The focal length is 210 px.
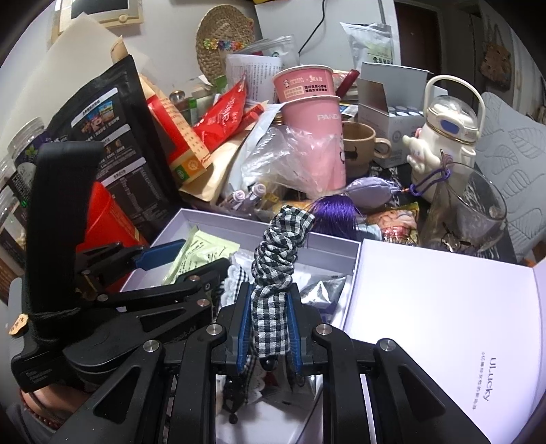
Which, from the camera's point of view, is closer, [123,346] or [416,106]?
[123,346]

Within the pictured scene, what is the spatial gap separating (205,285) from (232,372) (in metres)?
0.084

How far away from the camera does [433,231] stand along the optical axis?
168 millimetres

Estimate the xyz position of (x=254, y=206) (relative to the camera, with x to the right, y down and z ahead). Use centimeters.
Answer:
(-1.5, -2.8, 22.1)

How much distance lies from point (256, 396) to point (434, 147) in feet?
1.108

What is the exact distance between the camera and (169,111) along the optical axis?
0.199m

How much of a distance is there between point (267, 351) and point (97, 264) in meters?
0.133

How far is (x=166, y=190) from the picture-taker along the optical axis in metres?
0.260

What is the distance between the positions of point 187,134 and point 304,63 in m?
0.668

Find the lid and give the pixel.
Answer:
(443,324)

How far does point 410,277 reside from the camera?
0.445 ft

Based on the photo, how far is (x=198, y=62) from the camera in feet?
1.013

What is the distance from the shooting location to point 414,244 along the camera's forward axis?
189 millimetres

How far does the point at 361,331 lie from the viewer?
123 millimetres

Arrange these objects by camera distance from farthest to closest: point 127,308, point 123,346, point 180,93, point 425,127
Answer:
point 180,93, point 425,127, point 127,308, point 123,346

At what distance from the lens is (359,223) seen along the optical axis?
182mm

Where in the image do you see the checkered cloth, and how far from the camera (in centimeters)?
(276,269), 10.6 centimeters

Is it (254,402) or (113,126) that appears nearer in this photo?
(254,402)

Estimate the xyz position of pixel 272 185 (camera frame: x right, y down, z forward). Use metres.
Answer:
(0.003, -0.048, 0.211)
